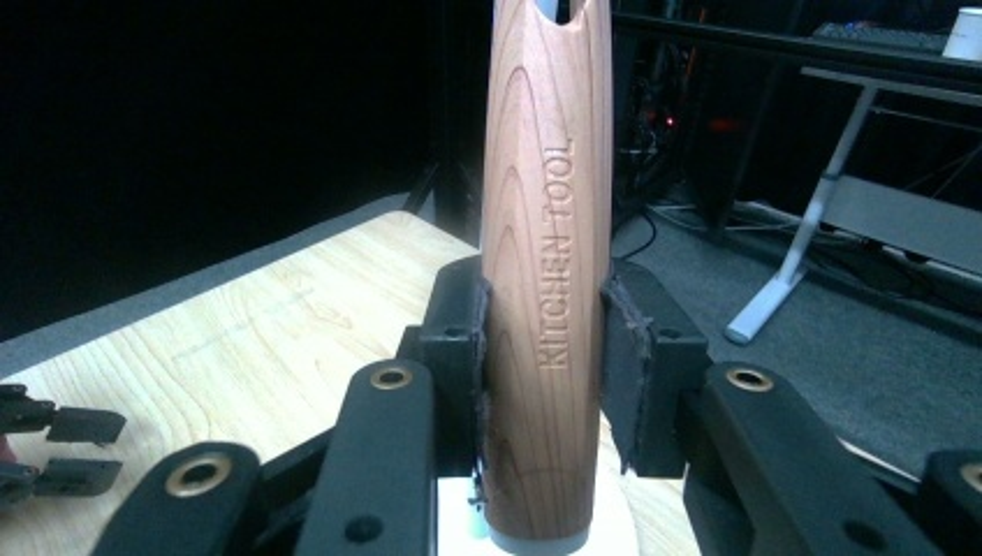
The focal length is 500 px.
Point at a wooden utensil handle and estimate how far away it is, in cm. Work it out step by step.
Pixel: (550, 142)
Opposite edges: (485, 269), (607, 269)
Size in pixels = 607 - 485 = 122 px
Real size ≈ 2.3 cm
Depth = focal length × real size / size in pixels = 500 × 2.3 / 122 = 9.4 cm
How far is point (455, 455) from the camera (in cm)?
8.2
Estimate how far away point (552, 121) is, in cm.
8.8
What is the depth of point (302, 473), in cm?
6.7
